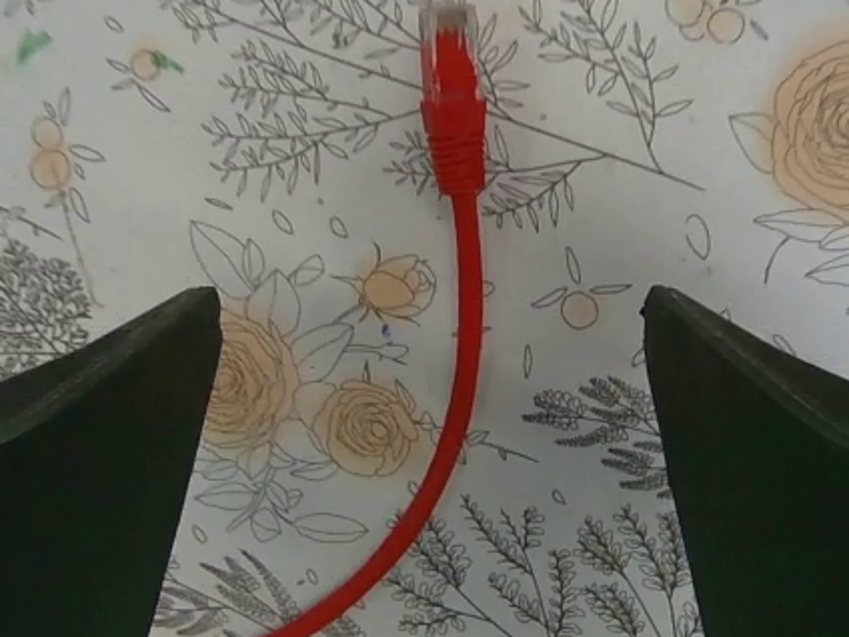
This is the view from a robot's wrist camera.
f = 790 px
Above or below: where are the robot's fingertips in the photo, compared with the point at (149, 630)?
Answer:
In the photo, the robot's fingertips are above the point at (149, 630).
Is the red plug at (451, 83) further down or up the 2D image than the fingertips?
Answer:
The red plug at (451, 83) is further up in the 2D image.
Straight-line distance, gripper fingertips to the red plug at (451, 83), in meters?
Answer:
I'd put it at 0.061 m.
